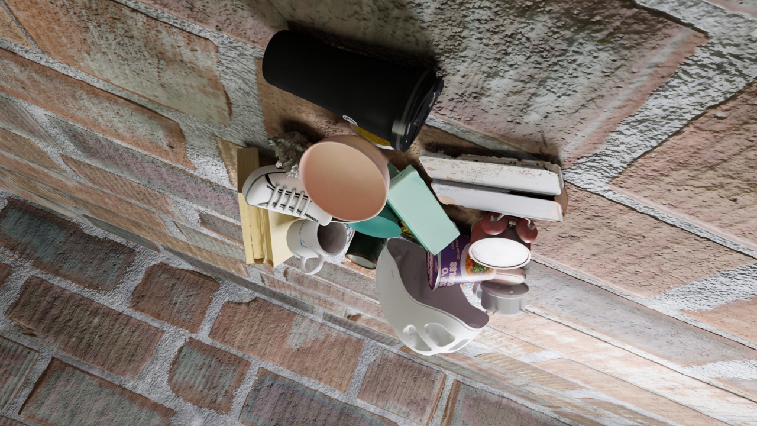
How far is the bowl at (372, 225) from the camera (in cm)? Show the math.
Opposite edges: (351, 227), (390, 208)
True span across the view ≈ 9.2 cm
Span in the image = √((390 - 351)² + (227 - 208)²) = 43 px
Focal length ≈ 540 px
Depth = focal length × true span / span in the image = 540 × 9.2 / 43 = 115.5 cm
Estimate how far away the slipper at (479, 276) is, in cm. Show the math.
Opposite edges: (428, 275), (524, 270)
True span across the view ≈ 21.0 cm
Span in the image = √((524 - 428)² + (275 - 270)²) = 96 px
Depth = focal length × true span / span in the image = 540 × 21.0 / 96 = 118.1 cm
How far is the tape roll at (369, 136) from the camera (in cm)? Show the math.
Opposite edges: (350, 125), (394, 149)
True span across the view ≈ 7.8 cm
Span in the image = √((394 - 350)² + (149 - 125)²) = 50 px
Depth = focal length × true span / span in the image = 540 × 7.8 / 50 = 84.2 cm
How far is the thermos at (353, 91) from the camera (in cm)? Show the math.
Opposite edges: (262, 65), (430, 113)
True span across the view ≈ 22.3 cm
Span in the image = √((430 - 262)² + (113 - 65)²) = 175 px
Depth = focal length × true span / span in the image = 540 × 22.3 / 175 = 68.8 cm
